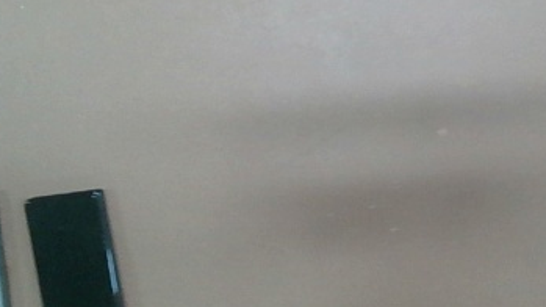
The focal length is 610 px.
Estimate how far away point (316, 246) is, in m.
0.542
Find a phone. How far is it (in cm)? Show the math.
Position in the image: (71, 259)
Endpoints: (37, 280), (114, 265)
Span in the image = √((114 − 37)² + (280 − 265)²) = 78 px
Actual span ≈ 7.3 cm
Depth = focal length × actual span / span in the image = 610 × 7.3 / 78 = 57.1 cm
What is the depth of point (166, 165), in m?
0.537
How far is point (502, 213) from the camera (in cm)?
53.3
